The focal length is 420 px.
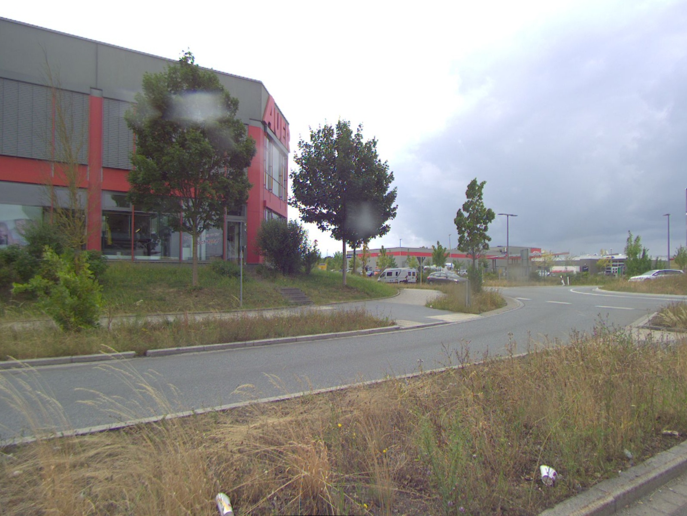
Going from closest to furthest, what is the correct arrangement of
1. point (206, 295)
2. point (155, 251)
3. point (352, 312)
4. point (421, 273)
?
point (352, 312) → point (206, 295) → point (155, 251) → point (421, 273)

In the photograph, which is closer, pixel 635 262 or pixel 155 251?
pixel 155 251

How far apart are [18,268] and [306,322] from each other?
1018cm

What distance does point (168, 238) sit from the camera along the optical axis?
25.3 meters

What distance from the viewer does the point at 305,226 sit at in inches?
917

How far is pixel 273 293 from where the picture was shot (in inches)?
685

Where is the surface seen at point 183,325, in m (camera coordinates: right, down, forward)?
(-3.40, 1.38, 8.76)

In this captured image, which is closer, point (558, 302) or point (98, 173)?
point (558, 302)

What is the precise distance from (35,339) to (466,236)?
20.6 metres

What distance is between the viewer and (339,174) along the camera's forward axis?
19224 millimetres

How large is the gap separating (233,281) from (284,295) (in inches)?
127

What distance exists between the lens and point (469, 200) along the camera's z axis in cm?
2346

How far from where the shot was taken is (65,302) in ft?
26.2

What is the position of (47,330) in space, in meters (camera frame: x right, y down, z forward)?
(-6.21, 1.45, 8.54)

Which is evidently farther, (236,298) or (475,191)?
(475,191)

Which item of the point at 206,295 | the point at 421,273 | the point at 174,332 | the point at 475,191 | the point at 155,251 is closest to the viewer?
the point at 174,332

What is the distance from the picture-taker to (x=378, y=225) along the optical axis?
70.2 feet

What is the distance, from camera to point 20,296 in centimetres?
1311

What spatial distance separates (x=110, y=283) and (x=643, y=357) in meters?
16.0

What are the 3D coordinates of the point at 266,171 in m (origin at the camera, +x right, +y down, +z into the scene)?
(-5.03, -5.41, 27.45)

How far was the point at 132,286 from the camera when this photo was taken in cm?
1556

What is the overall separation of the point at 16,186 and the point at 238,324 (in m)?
21.3

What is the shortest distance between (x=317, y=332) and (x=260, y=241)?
45.1ft
